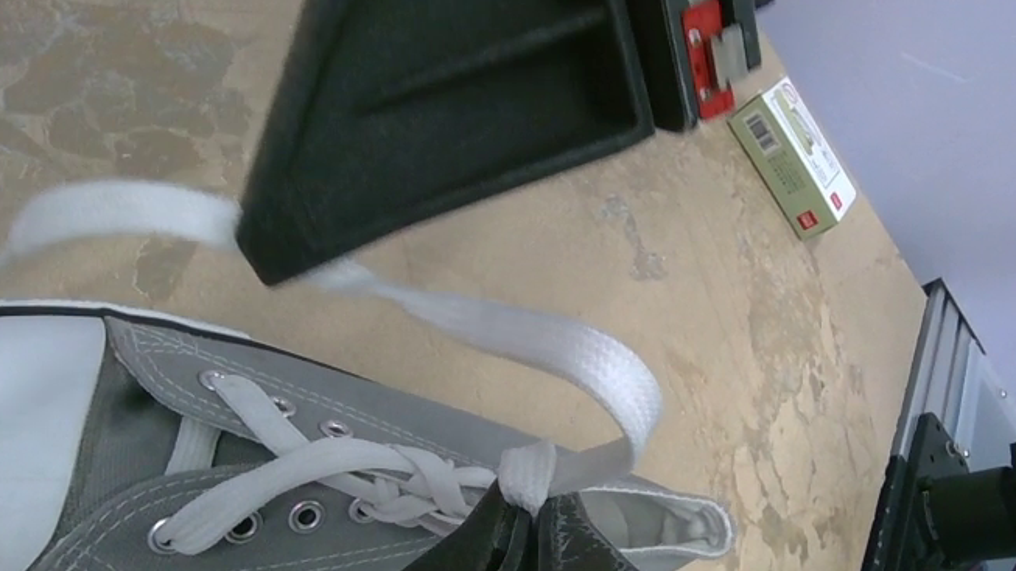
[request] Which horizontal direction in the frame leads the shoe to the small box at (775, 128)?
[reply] Right
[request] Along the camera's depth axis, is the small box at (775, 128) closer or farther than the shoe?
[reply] Farther
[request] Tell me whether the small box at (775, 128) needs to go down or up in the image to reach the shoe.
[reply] Down
